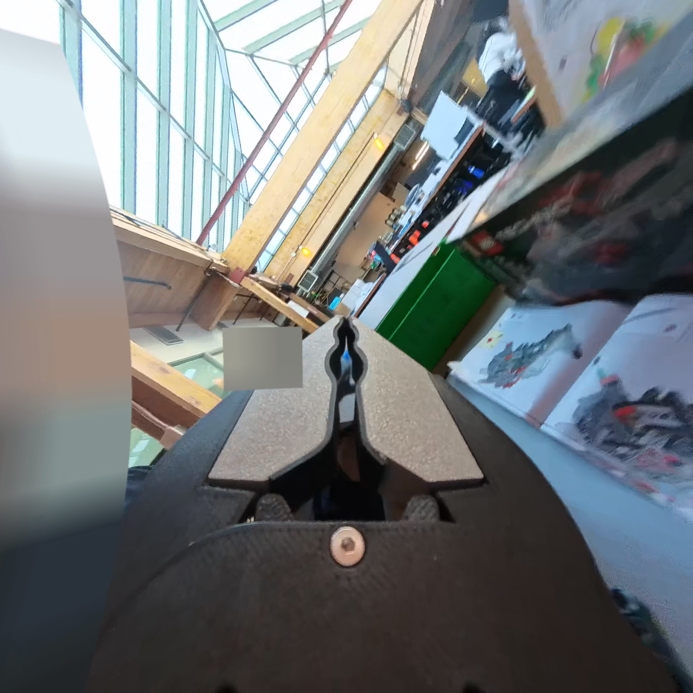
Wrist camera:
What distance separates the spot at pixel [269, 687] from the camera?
3.6 cm
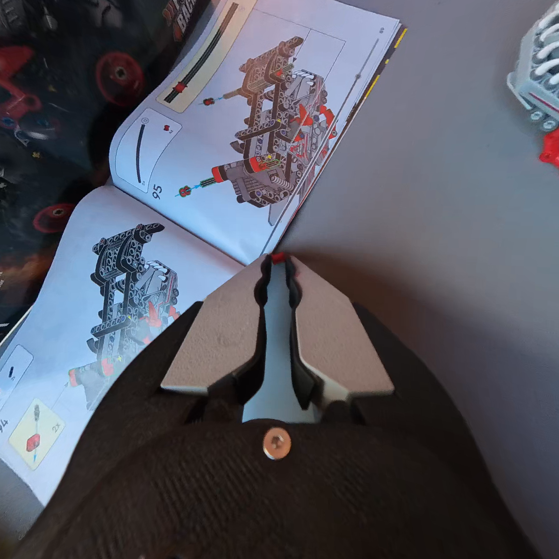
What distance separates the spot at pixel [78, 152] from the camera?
14.7 cm
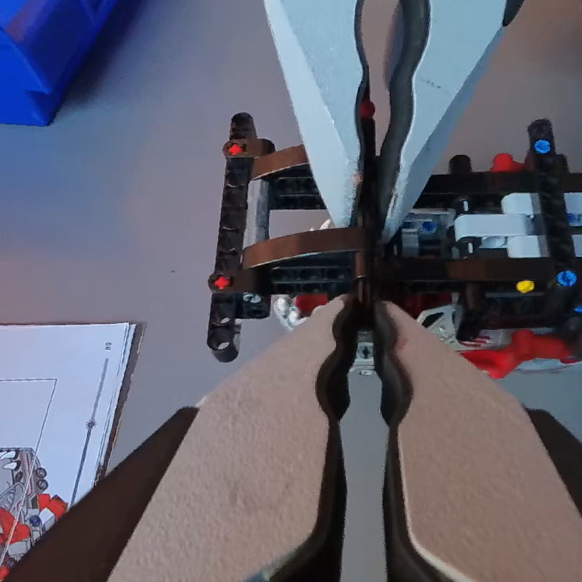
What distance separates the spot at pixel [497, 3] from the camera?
14.4 cm
